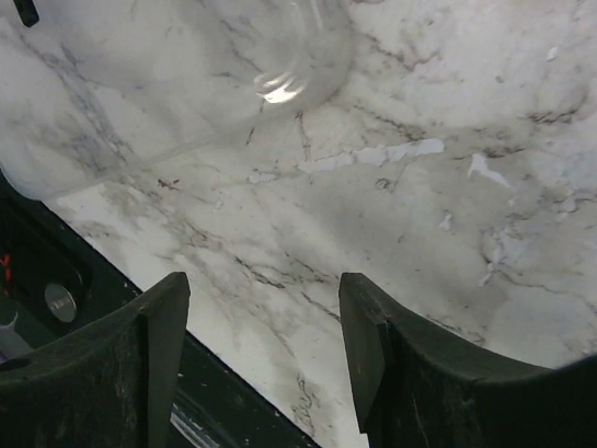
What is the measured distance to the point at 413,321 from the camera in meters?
0.099

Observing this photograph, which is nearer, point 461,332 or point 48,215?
point 461,332

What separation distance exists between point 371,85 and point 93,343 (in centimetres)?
13.9

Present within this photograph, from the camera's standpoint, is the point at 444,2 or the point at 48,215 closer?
the point at 444,2

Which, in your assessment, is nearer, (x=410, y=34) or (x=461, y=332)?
(x=410, y=34)

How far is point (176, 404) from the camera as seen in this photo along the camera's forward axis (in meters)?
0.286

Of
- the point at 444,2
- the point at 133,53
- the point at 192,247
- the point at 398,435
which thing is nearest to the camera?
the point at 398,435

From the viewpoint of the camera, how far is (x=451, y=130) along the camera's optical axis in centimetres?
16.8

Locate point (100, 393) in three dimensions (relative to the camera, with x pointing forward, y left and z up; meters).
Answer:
(0.073, 0.034, -0.029)

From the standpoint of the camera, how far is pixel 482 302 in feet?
0.604

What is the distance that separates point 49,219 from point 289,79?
19.7 cm

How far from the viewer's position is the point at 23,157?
271mm

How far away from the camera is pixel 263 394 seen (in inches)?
9.88

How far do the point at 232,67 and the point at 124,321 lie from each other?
136mm

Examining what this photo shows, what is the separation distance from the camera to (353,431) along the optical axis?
0.233 metres

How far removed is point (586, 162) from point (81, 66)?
0.241 m

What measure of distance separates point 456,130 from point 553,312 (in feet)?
0.271

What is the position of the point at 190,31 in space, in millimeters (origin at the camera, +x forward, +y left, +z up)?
(198, 50, 89)

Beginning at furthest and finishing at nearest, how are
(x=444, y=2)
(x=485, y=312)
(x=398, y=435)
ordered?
(x=485, y=312) > (x=444, y=2) > (x=398, y=435)

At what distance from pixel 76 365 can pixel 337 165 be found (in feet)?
0.461

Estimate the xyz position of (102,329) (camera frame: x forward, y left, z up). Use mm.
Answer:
(92, 43, -23)

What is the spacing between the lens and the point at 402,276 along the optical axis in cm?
19.5

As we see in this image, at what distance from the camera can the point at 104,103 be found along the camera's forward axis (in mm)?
231
